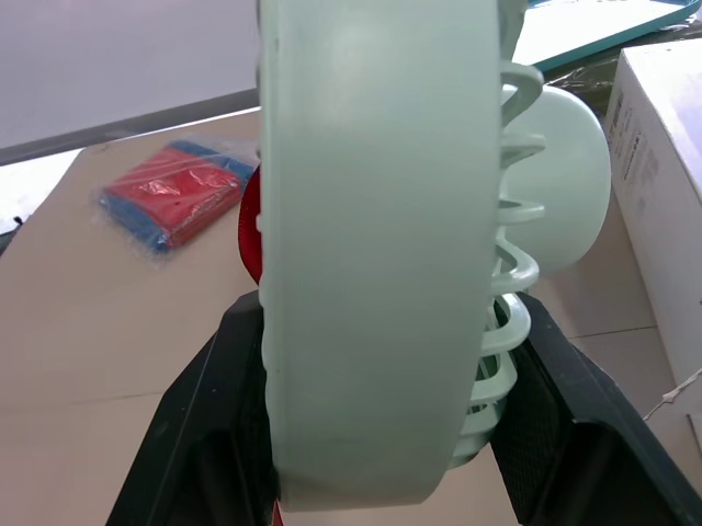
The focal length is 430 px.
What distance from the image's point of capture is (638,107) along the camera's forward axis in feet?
0.932

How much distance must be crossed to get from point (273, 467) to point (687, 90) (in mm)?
332

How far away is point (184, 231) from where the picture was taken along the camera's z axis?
388 mm

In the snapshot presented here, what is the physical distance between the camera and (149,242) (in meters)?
0.392

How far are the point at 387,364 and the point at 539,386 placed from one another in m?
0.023

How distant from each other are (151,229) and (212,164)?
9.3 cm

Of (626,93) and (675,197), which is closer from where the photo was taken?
(675,197)

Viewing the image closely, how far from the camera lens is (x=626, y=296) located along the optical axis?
10.65 inches

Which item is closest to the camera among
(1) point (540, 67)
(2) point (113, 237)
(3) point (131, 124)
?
(1) point (540, 67)

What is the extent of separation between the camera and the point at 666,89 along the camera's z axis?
0.271 m

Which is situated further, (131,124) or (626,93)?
(131,124)

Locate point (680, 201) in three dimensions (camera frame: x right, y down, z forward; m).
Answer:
(0.179, -0.034, 0.229)

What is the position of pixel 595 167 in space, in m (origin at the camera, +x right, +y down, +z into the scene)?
(0.054, -0.021, 0.093)

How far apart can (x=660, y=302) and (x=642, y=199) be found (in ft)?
0.240

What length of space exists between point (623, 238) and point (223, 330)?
318 mm

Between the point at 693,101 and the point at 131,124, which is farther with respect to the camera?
the point at 131,124

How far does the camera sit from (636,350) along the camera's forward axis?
0.245 m

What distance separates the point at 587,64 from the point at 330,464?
1.353ft

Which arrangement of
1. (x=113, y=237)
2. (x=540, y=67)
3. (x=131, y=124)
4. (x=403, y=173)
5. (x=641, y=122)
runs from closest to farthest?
(x=403, y=173) → (x=641, y=122) → (x=540, y=67) → (x=113, y=237) → (x=131, y=124)

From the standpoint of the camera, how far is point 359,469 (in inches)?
2.47

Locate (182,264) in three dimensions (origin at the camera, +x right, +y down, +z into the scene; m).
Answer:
(-0.147, 0.001, 0.378)

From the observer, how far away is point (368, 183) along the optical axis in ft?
0.180

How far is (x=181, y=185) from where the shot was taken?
421 millimetres
